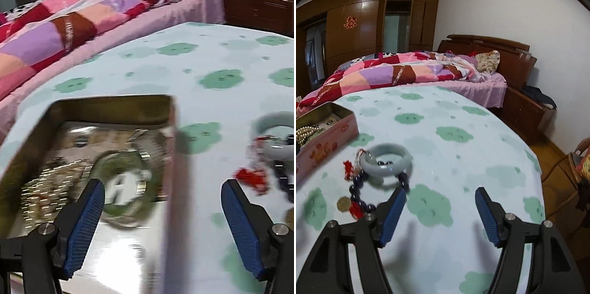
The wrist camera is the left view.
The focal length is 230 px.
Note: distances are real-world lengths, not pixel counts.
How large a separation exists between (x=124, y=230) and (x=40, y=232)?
11.2 cm

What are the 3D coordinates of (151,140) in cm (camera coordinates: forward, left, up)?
(23.9, -0.4, 0.6)

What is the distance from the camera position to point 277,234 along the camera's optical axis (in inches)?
2.76

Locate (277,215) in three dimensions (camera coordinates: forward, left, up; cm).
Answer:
(16.8, -10.9, -6.1)

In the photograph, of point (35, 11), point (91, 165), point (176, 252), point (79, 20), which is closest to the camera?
point (176, 252)

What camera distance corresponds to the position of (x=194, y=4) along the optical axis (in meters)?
1.200

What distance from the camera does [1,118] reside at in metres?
0.691

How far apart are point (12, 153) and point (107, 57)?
0.810 ft

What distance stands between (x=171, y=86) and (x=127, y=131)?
0.100 m

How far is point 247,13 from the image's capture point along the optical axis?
131.6cm

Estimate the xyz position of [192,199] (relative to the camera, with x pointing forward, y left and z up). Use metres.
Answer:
(0.198, -0.040, -0.047)

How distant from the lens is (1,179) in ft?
0.587

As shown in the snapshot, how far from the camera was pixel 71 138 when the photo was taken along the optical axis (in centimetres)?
27.3

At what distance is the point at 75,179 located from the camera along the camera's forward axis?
217mm

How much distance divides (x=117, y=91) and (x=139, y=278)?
0.254 metres

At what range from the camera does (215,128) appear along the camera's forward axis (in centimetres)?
25.1

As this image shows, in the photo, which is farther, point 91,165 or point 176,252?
point 91,165

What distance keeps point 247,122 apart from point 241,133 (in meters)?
0.020

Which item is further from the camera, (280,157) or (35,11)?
(35,11)

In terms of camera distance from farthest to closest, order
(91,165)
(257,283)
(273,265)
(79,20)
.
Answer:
(79,20) > (91,165) > (257,283) > (273,265)

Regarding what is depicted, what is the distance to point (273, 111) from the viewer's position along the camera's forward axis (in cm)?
24.9

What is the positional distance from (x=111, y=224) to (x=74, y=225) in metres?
0.109

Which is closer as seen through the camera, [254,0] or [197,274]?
[197,274]
